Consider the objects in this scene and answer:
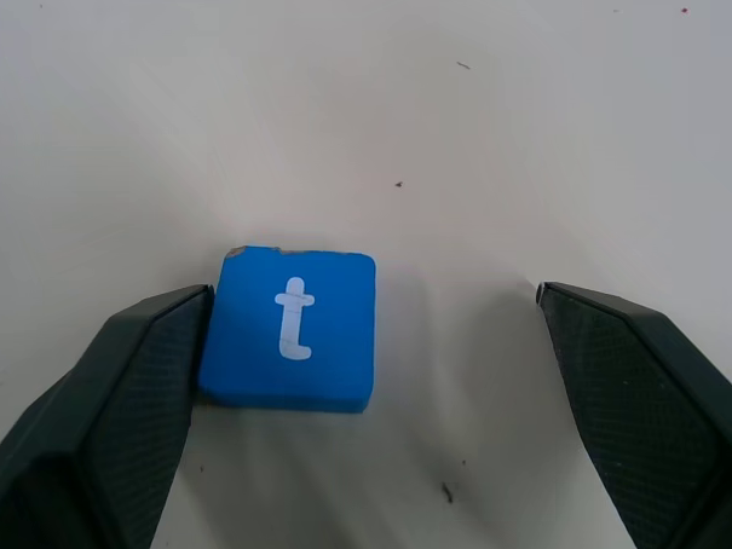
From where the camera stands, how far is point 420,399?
0.320ft

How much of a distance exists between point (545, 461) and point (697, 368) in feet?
0.123

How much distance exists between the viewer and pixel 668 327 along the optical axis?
73mm

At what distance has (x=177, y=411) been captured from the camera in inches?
3.08

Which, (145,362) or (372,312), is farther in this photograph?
(372,312)

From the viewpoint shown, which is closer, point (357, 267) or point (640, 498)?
point (640, 498)

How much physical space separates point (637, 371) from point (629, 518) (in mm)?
23

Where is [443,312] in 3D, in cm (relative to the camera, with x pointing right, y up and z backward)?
(1.7, -0.8, -10.6)

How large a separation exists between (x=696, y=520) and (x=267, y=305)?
72 millimetres

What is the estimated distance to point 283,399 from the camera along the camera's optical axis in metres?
0.087

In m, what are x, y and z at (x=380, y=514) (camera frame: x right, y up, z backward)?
(0.003, -0.044, -0.088)

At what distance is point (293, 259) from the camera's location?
3.72 inches

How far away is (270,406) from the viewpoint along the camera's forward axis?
9.0cm

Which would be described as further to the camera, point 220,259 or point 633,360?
point 220,259

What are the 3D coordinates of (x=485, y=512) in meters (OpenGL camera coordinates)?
(0.022, -0.044, -0.089)

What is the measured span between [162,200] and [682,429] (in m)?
0.110

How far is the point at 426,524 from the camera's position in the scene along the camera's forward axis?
87 millimetres

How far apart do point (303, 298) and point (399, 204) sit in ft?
0.126

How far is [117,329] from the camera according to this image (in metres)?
0.069

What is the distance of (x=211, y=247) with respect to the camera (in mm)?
111

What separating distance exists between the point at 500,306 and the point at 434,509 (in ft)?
0.145
